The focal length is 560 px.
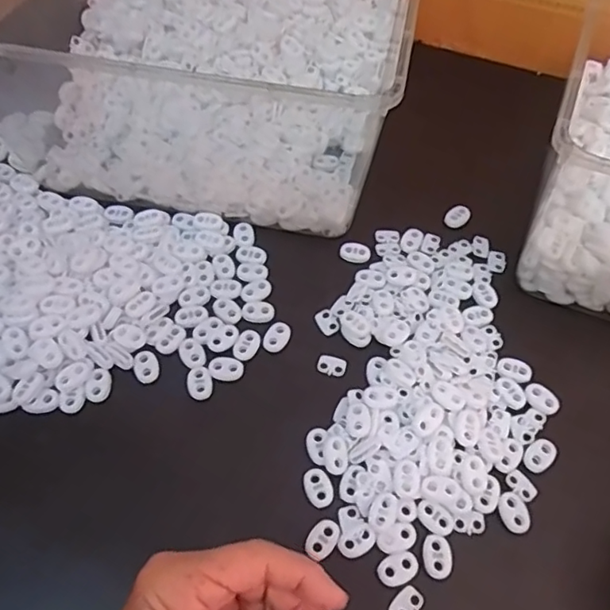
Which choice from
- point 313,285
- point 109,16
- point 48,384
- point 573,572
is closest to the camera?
point 573,572

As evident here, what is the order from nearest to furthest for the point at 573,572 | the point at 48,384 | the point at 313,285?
the point at 573,572 → the point at 48,384 → the point at 313,285

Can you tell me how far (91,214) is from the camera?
1.430 feet

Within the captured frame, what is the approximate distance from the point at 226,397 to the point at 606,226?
281 mm

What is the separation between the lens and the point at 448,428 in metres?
0.339

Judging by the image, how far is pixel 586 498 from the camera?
1.068ft

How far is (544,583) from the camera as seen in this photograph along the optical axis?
30.1cm

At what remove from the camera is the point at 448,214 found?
0.443m

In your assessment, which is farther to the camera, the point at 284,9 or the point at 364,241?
the point at 284,9

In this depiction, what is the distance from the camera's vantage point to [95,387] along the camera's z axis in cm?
36.3

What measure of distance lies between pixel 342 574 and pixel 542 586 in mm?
109

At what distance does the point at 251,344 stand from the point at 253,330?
0.035ft

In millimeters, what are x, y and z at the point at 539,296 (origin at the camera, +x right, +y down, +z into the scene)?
(171, -6, 405)

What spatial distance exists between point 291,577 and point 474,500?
12.9 centimetres

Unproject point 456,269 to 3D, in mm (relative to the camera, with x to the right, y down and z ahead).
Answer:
(113, -26, 416)

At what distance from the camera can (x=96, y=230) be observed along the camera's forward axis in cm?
42.1

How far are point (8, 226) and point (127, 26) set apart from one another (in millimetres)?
200

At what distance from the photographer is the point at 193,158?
0.447 metres

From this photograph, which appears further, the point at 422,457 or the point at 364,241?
the point at 364,241

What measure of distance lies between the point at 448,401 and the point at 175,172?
0.268 m

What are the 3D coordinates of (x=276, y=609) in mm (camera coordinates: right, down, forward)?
(-14, 145, 267)

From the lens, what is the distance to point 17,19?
0.590 metres

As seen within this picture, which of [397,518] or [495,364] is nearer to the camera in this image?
[397,518]
